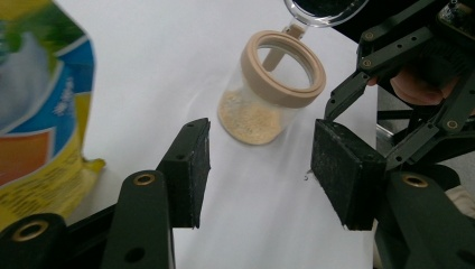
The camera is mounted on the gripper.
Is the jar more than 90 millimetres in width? No
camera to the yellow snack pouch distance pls ~113 millimetres
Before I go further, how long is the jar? ~117 millimetres
